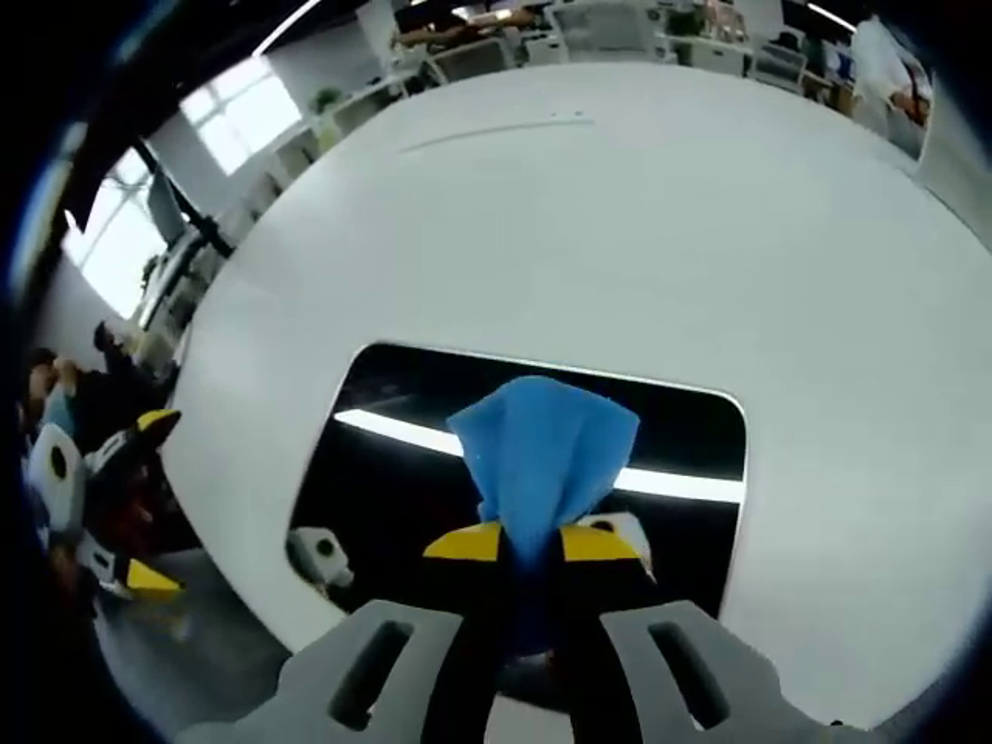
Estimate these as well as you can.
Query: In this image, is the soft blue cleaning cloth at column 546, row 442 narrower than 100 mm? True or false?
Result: True.
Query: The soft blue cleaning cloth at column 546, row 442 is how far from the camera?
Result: About 10.8 cm from the camera.
